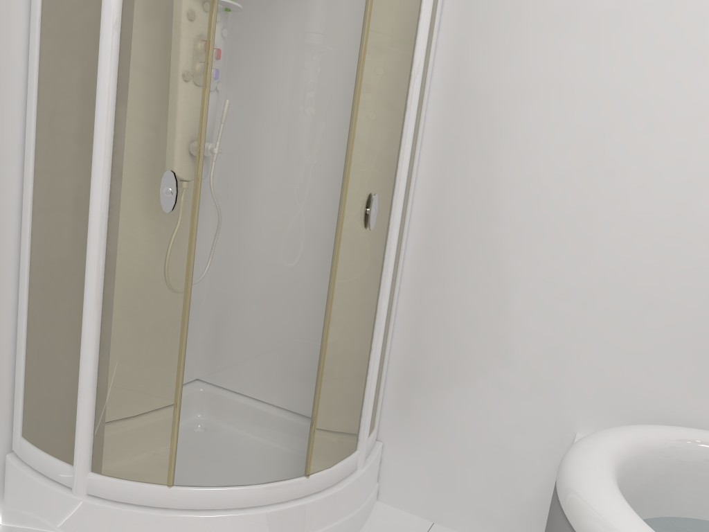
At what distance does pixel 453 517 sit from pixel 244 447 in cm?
83

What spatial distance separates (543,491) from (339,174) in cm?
131

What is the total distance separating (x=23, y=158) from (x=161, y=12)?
63 centimetres

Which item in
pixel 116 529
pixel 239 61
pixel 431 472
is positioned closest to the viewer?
pixel 116 529

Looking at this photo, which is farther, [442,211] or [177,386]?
[442,211]

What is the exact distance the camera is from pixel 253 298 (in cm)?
249

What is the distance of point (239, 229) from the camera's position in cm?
249

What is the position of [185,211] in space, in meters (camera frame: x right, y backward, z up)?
(-0.43, -1.58, 0.14)

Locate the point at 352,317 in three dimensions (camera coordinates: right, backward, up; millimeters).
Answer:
(-5, -1852, -156)

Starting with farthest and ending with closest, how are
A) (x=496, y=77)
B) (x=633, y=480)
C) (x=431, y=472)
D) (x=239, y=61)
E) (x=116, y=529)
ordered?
(x=239, y=61)
(x=431, y=472)
(x=496, y=77)
(x=116, y=529)
(x=633, y=480)

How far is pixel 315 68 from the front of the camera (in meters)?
2.27

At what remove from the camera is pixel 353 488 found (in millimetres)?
2022

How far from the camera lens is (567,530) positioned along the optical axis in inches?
50.7

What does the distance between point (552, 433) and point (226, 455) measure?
1186 mm

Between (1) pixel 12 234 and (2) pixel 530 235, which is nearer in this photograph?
(1) pixel 12 234

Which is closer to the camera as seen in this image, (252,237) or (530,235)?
(530,235)

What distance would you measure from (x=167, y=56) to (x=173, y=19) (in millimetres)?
89

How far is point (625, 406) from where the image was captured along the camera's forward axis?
1929mm

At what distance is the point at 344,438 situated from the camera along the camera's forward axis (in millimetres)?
1972

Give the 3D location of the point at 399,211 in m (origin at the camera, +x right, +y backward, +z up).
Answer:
(0.14, -1.94, 0.17)

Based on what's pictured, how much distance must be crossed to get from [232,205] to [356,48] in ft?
2.59

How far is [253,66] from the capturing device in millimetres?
2384

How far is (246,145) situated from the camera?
7.99 ft
